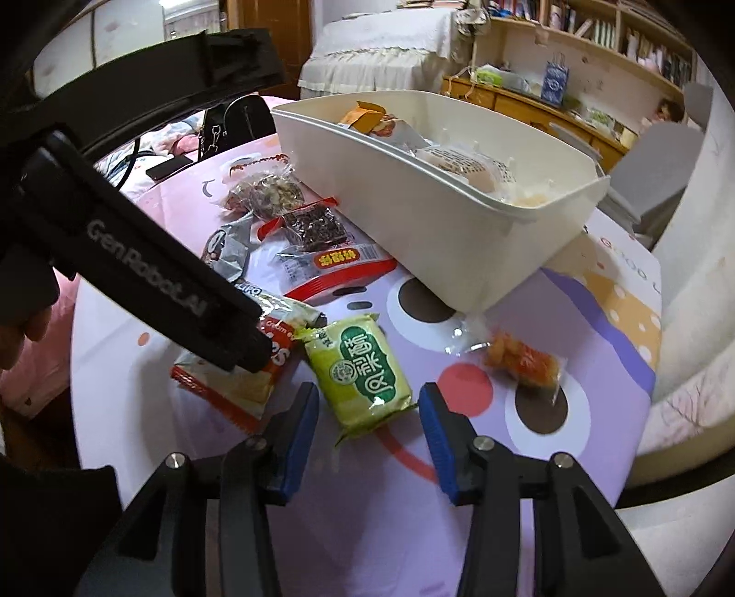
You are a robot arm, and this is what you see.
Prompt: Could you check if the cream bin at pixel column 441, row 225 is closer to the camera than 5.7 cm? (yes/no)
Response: no

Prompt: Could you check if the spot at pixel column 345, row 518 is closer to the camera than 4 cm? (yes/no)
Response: no

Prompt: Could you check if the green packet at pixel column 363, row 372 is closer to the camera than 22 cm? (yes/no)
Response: yes

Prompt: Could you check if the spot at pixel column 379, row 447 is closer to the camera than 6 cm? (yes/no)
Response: no

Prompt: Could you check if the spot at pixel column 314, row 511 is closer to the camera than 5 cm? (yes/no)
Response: no

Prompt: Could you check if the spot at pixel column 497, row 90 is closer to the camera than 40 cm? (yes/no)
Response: no

